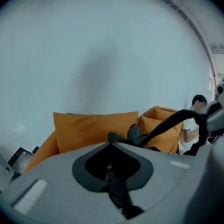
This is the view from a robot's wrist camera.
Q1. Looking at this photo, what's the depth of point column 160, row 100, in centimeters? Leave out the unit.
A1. 55.3

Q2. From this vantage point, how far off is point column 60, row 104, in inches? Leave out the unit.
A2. 17.3

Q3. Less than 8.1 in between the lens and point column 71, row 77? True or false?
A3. false

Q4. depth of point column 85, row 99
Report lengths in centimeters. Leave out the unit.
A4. 46.2

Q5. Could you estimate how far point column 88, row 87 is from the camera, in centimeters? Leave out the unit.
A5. 43.3

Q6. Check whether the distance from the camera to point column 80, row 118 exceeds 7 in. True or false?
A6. true

